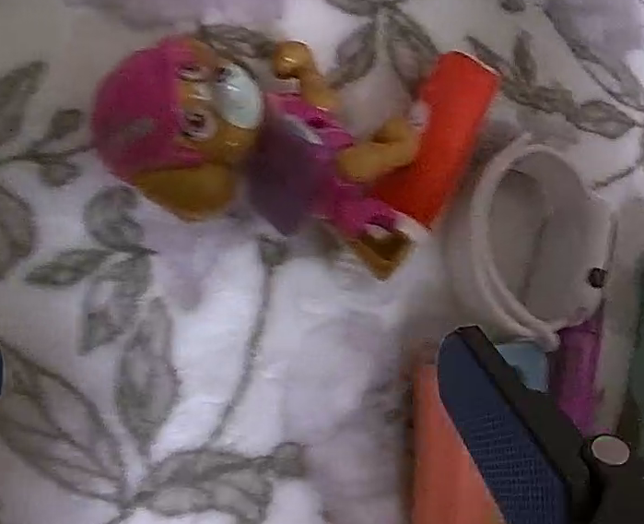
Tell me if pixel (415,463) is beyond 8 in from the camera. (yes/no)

no

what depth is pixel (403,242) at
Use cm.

The depth is 13.4 cm.

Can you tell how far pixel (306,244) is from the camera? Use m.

About 0.155 m from the camera.

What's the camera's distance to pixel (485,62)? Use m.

It's 0.181 m away.

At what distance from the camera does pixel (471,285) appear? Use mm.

It's 154 mm away.

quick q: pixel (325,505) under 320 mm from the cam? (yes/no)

yes

